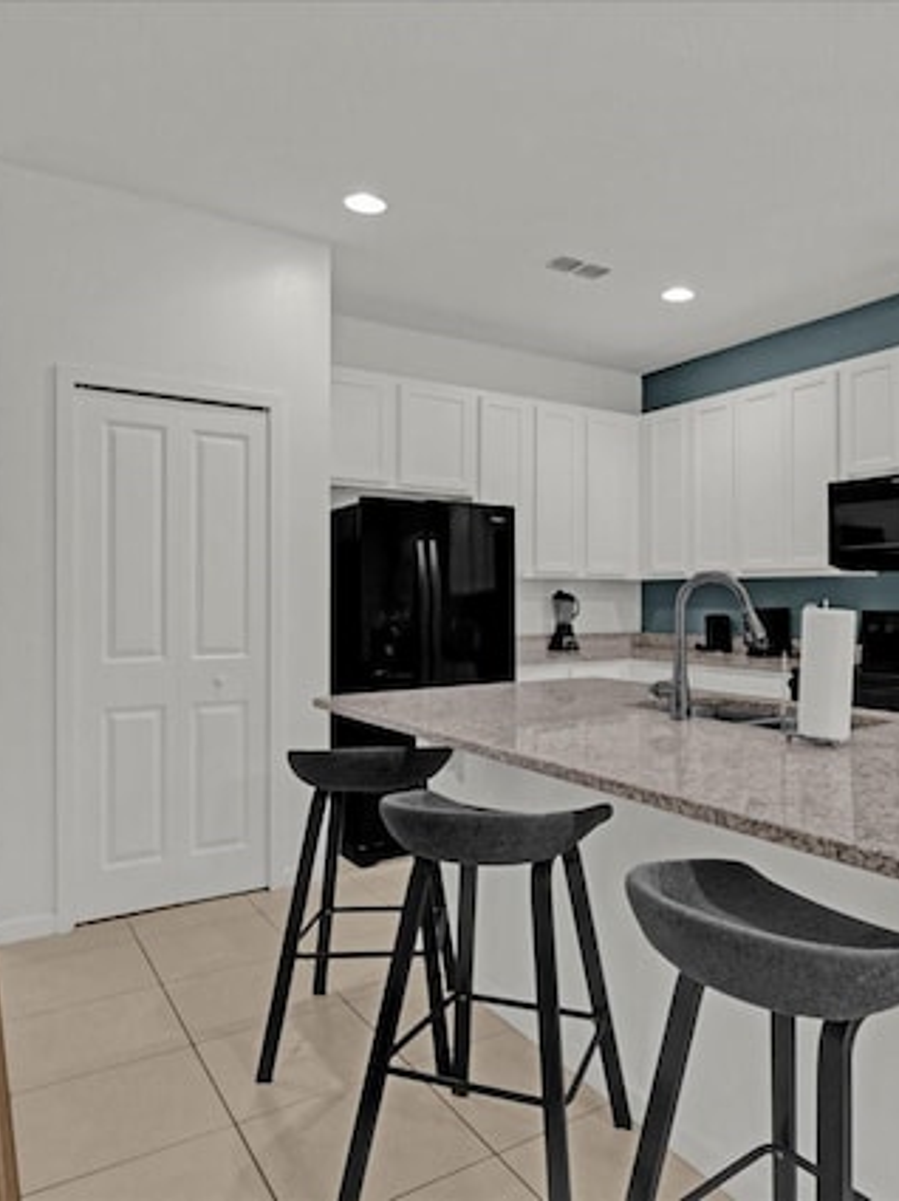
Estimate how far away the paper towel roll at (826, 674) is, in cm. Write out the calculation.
Endpoints: (829, 607), (822, 742)
True size: about 26.7 cm
Apparent size = sqrt((829 - 822)^2 + (742 - 607)^2) = 135 px
Focal length: about 900 px
Depth = focal length * true size / apparent size = 900 * 26.7 / 135 = 178.0 cm
